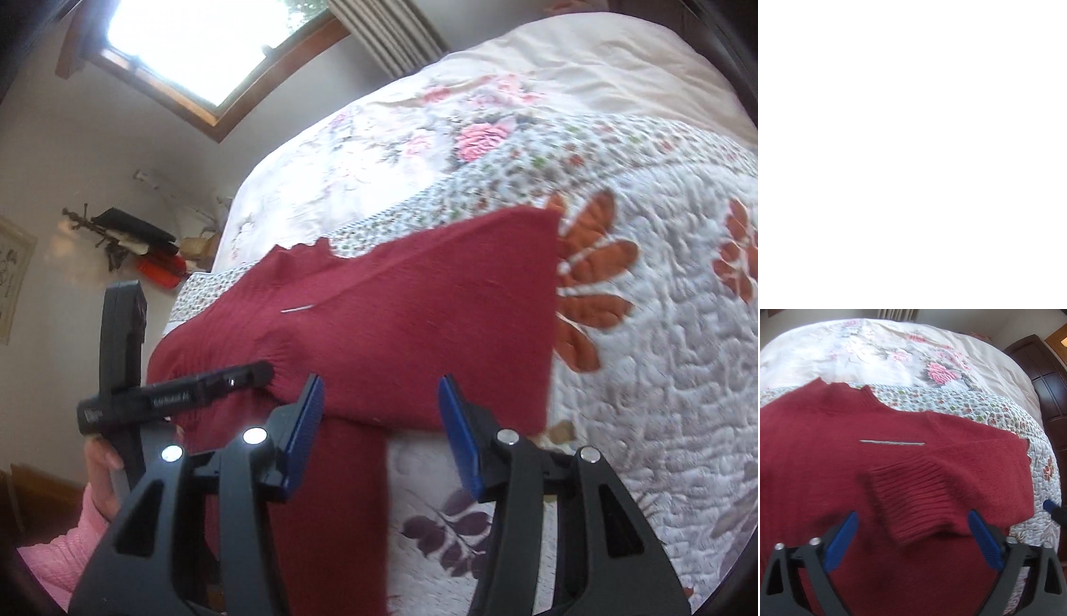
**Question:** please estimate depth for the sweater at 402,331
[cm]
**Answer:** 19.4

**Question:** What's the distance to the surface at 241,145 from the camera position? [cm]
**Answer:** 175.6

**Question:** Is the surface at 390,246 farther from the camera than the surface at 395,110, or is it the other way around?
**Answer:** surface at 395,110

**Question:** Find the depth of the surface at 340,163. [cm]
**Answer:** 78.3

